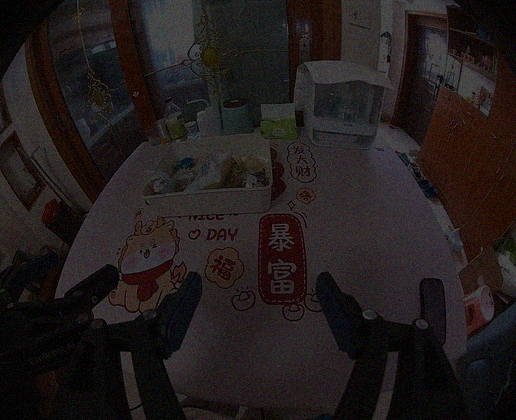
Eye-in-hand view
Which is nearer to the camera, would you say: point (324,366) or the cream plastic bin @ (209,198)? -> point (324,366)
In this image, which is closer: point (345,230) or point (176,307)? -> point (176,307)
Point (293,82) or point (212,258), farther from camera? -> point (293,82)
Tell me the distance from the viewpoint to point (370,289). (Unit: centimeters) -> 33 cm
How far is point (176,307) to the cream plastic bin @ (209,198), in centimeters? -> 35 cm
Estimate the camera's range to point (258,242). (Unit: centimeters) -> 41 cm
